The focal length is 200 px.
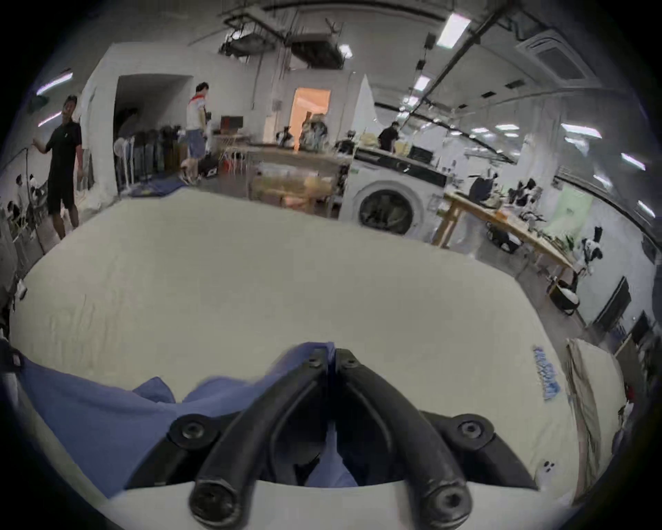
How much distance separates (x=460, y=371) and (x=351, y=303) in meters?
0.27

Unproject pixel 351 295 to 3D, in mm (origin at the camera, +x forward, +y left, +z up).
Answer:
(430, -46, -67)

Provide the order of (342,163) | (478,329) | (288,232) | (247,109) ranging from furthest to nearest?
1. (247,109)
2. (342,163)
3. (288,232)
4. (478,329)

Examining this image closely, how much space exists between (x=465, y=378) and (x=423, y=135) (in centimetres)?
820.5

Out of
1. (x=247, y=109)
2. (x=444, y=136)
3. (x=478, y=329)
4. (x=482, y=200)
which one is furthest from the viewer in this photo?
(x=444, y=136)

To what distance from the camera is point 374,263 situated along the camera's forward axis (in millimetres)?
553

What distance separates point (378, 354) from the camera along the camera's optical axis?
1.045 feet

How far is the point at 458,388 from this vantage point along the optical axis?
0.27m

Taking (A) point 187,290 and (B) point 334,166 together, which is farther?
(B) point 334,166

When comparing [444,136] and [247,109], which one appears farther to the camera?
[444,136]

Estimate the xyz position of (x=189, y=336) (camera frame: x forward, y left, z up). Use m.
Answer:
(0.270, 0.247, -0.124)

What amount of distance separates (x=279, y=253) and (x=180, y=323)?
298 mm

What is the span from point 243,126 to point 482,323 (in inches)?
262.40

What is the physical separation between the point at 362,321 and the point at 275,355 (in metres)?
0.18

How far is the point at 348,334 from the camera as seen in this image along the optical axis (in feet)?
1.13

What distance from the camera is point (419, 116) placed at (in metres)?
5.48

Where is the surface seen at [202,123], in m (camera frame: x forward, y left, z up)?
(2.331, 2.230, 2.473)

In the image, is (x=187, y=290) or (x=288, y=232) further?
(x=288, y=232)

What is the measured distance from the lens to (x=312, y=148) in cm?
124.8

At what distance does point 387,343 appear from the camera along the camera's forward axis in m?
0.34

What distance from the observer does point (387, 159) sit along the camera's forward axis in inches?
38.80

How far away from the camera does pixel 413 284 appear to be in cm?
50.1

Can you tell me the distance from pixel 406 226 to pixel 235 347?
1.21 m
